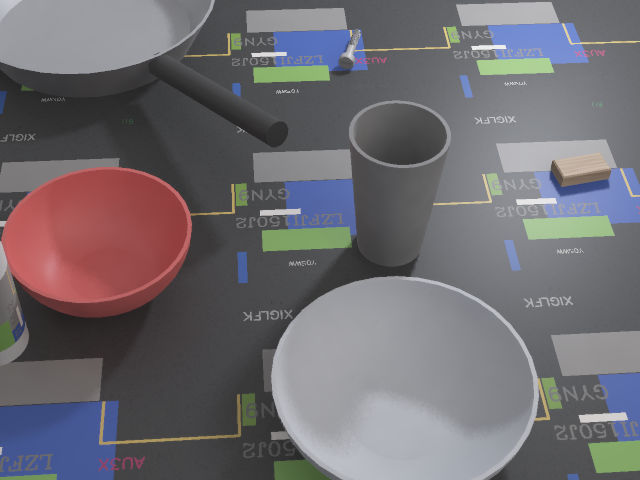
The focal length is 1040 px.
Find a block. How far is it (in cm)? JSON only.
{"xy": [580, 169], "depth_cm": 87.1}
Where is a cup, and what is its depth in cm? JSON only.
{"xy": [393, 188], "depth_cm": 73.6}
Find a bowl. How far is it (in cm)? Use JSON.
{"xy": [98, 240], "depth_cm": 81.5}
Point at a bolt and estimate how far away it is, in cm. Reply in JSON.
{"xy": [348, 56], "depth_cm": 96.7}
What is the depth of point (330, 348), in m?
0.731
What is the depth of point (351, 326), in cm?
74.0
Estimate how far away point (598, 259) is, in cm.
81.8
